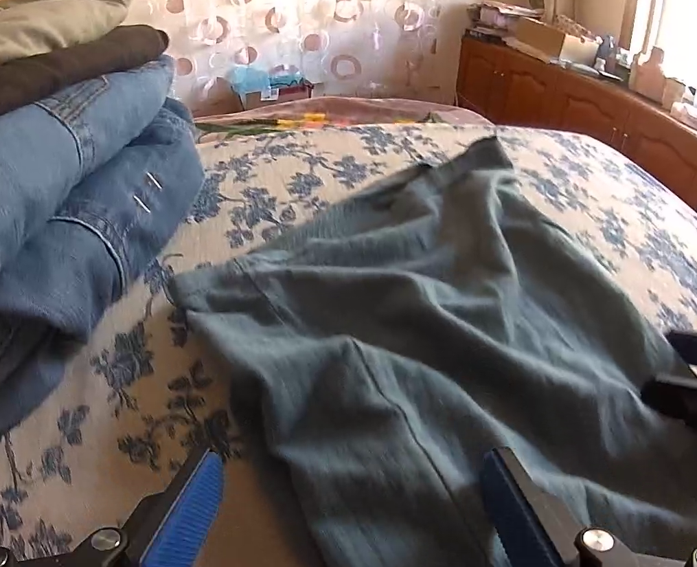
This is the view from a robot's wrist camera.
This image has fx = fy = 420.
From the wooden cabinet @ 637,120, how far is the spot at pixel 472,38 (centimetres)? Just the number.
106.9

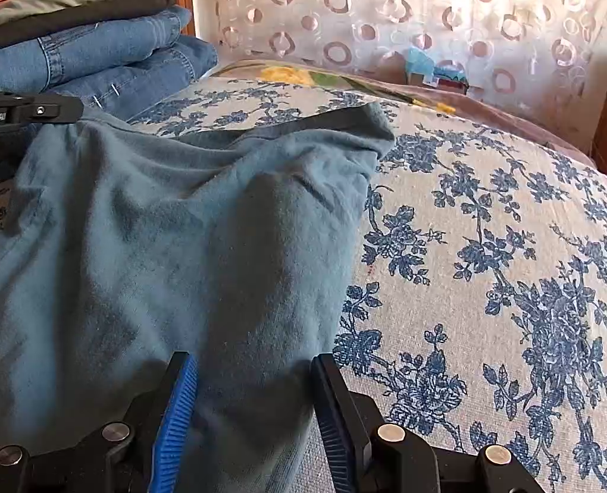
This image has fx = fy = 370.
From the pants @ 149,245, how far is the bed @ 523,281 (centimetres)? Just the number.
18.9

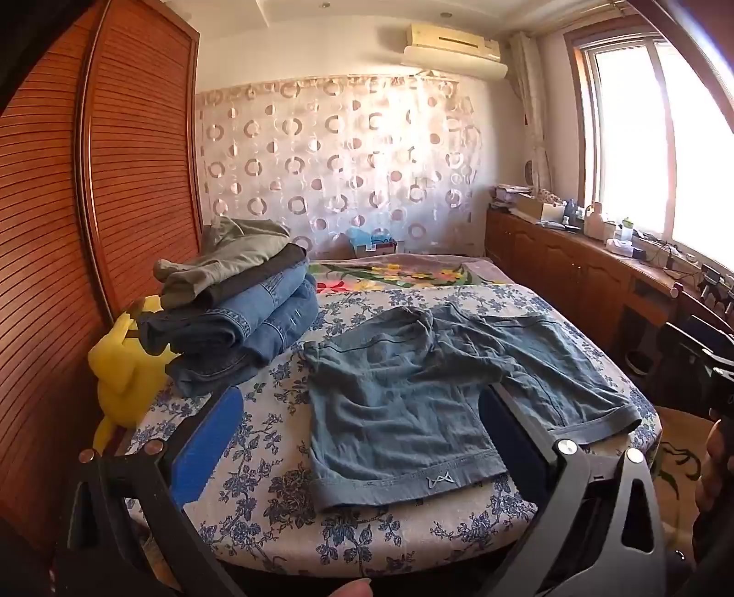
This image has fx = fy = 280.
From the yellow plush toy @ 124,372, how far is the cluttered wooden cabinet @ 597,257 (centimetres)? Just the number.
191.4

